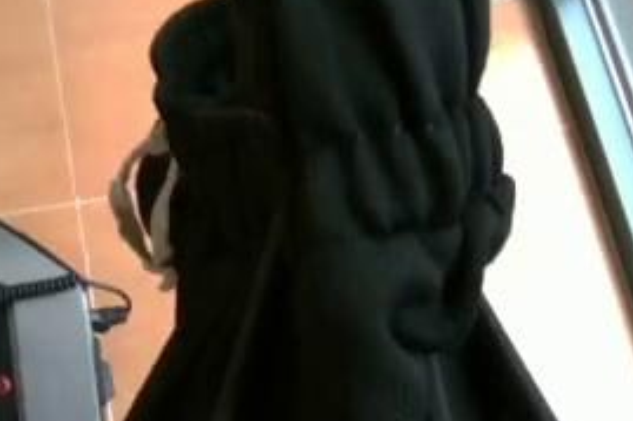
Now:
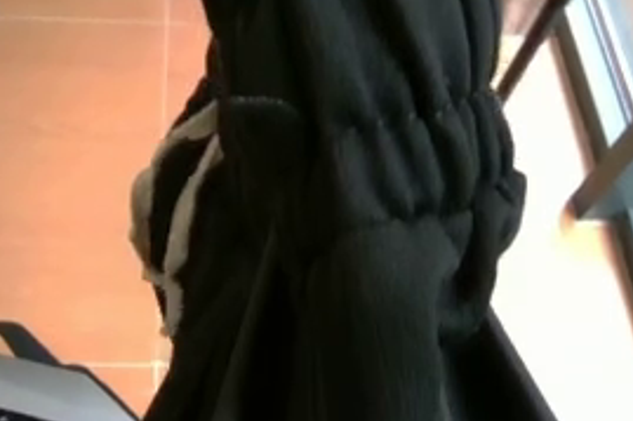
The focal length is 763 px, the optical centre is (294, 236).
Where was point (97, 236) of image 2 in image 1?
out of view
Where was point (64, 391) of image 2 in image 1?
out of view
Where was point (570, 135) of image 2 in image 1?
out of view
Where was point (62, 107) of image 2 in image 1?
out of view
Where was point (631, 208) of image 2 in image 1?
out of view
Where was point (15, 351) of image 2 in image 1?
out of view
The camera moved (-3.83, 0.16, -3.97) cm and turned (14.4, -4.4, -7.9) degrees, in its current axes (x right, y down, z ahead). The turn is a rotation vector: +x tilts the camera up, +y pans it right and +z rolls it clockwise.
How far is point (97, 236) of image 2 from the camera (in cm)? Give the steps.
Match in image 1: out of view, so can't triangulate
Estimated depth ≈ 142.5 cm
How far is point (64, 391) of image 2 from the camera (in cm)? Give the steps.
Match in image 1: out of view, so can't triangulate
Estimated depth ≈ 104.0 cm
